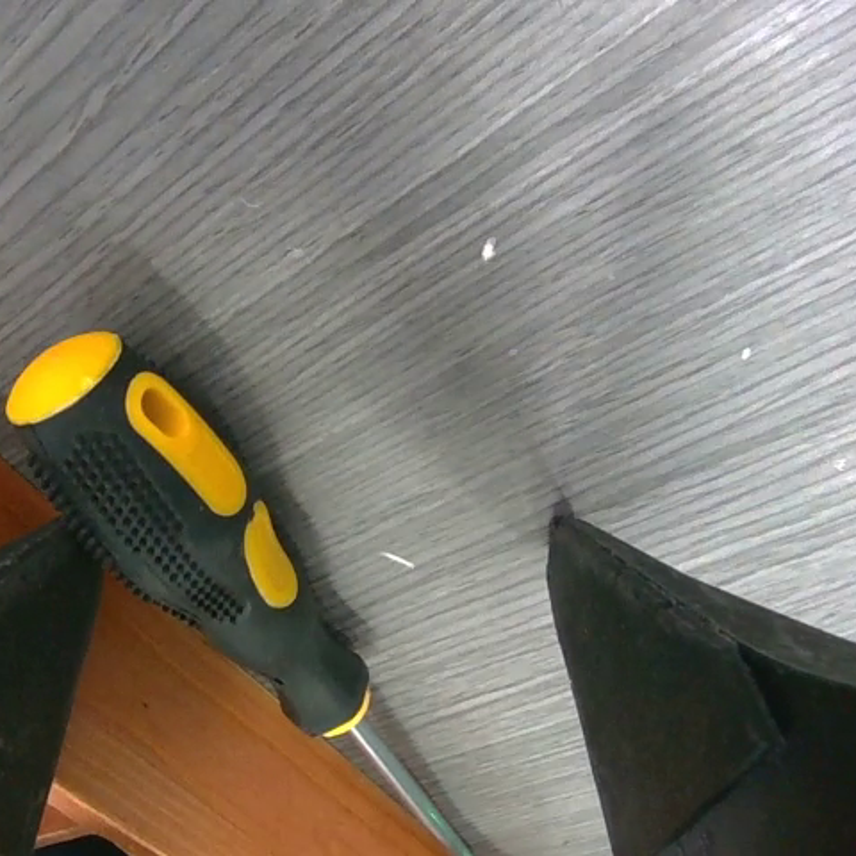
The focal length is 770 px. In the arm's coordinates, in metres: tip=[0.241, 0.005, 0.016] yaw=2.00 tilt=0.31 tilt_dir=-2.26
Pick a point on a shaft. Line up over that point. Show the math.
Shaft: at (402, 783)
Going straight down, the gripper lands at: (328, 507)
Offset right in the picture ≈ 0.018 m
Offset up in the picture ≈ -0.092 m
Picture right, in the arm's axes = (cos(yaw), sin(yaw)) = (cos(2.00), sin(2.00)) = (-0.416, 0.909)
Picture up, in the arm's axes = (-sin(yaw), cos(yaw)) = (-0.909, -0.416)
Move = offset right × picture right + offset up × picture up = 0.018 × (-0.416, 0.909) + (-0.092) × (-0.909, -0.416) = (0.076, 0.055) m
Goal = tip + move = (0.241, 0.005) + (0.076, 0.055) = (0.317, 0.060) m
Distance to move = √(0.076² + 0.055²) = 0.094 m
Lined up before moving (within 0.02 m)? 0.094 ≥ 0.02, so no
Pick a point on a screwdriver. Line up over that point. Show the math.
Screwdriver: at (156, 498)
Going straight down, the gripper lands at: (328, 507)
Offset right in the picture ≈ -0.024 m
Offset up in the picture ≈ 0.022 m
Picture right, in the arm's axes = (cos(yaw), sin(yaw)) = (cos(2.00), sin(2.00)) = (-0.416, 0.909)
Picture up, in the arm's axes = (-sin(yaw), cos(yaw)) = (-0.909, -0.416)
Move = offset right × picture right + offset up × picture up = -0.024 × (-0.416, 0.909) + 0.022 × (-0.909, -0.416) = (-0.010, -0.031) m
Goal = tip + move = (0.241, 0.005) + (-0.010, -0.031) = (0.231, -0.026) m
Distance to move = √((-0.010)² + (-0.031)²) = 0.033 m
Lined up before moving (within 0.02 m)? 0.033 ≥ 0.02, so no
